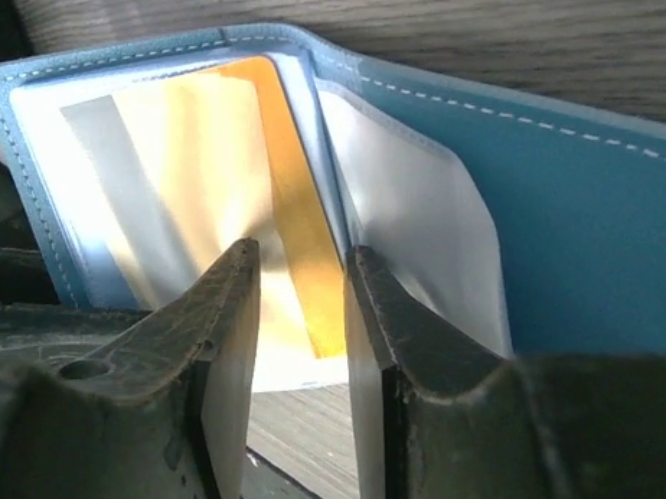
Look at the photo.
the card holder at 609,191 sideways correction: right: 5 cm
